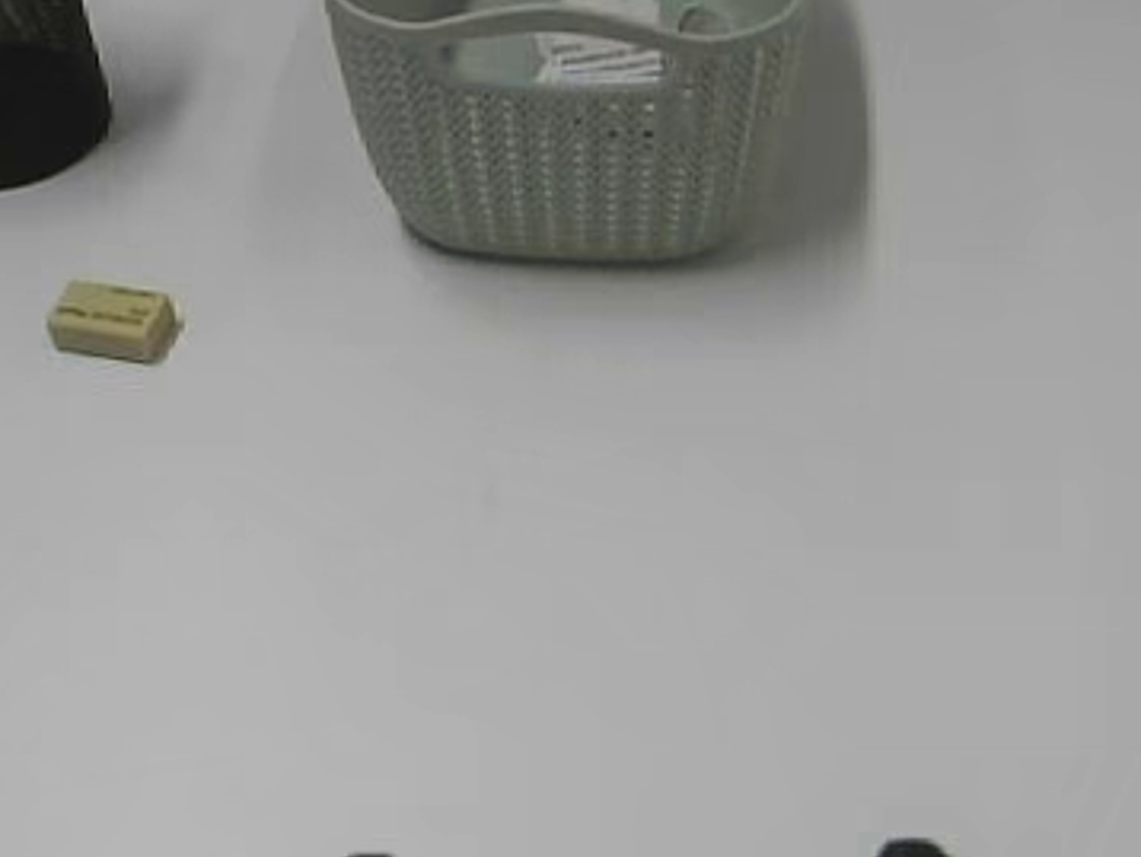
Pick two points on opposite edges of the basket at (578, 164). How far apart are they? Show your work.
True span ≈ 13.7 cm
Edge pixels: (348, 101), (792, 101)
Apparent span = 792 - 348 = 444 px
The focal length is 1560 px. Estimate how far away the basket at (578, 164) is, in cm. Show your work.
Depth = focal length × true span / apparent span = 1560 × 13.7 / 444 = 48.1 cm
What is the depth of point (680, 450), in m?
0.47
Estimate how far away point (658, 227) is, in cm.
50.6
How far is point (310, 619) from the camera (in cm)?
43.2
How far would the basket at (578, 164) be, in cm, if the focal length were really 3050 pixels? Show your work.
Depth = focal length × true span / apparent span = 3050 × 13.7 / 444 = 94.1 cm
